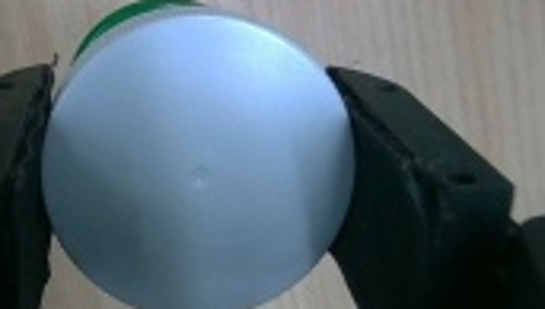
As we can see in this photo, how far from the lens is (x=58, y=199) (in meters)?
0.082

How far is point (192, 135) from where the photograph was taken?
8.3 centimetres

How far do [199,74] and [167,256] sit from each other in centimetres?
2.3

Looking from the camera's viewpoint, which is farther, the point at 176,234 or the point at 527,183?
the point at 527,183

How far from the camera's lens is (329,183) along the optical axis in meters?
0.090

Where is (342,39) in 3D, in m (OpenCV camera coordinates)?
(0.020, -0.035, 0.213)

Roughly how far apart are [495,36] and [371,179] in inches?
6.04

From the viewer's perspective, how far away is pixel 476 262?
0.255 ft

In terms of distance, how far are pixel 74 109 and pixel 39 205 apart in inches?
0.50

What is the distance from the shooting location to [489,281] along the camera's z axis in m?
0.079

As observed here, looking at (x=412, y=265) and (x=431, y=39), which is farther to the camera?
(x=431, y=39)

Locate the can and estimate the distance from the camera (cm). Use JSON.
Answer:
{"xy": [202, 179], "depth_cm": 8.5}

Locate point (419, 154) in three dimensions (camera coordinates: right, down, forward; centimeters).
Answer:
(1.5, 0.0, 8.1)

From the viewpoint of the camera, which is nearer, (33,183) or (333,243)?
(33,183)

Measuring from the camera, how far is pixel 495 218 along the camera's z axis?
7.6 centimetres

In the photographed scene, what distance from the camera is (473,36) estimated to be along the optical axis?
0.223 meters

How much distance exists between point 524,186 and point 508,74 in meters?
0.036

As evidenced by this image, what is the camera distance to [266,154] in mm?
86
